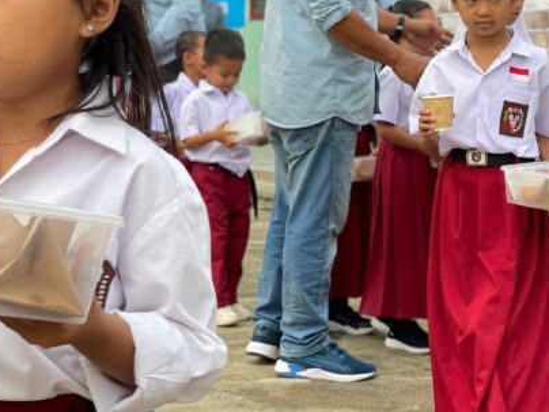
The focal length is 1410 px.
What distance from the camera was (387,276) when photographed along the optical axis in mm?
6201

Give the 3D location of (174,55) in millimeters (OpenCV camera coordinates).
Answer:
(-507, -766, 7118)

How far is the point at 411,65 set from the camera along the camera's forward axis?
515cm

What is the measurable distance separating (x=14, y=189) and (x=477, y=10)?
2695mm

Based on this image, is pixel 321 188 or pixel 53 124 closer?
pixel 53 124

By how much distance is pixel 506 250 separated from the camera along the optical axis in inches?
168

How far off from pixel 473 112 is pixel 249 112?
8.09 feet

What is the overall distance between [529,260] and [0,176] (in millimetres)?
2544

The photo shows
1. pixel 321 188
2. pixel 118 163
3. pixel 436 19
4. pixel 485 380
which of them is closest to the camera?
pixel 118 163

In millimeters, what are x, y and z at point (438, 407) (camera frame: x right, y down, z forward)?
(489, 601, 4270)

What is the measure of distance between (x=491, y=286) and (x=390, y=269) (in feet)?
6.37

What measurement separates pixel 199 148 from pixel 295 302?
4.89ft

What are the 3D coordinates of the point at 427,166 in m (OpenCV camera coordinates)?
(0.69, -0.18, 6.38)

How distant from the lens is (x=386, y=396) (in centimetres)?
532

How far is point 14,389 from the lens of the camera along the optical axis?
6.25ft

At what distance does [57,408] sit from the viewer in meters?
1.97

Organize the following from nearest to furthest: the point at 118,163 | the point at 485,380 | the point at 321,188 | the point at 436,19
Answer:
the point at 118,163 → the point at 485,380 → the point at 321,188 → the point at 436,19

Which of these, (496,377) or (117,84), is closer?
(117,84)

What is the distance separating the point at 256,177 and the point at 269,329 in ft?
24.8

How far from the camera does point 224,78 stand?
22.5 feet

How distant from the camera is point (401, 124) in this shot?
636cm

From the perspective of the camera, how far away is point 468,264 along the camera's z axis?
4375mm

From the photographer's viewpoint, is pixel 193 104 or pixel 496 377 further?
pixel 193 104
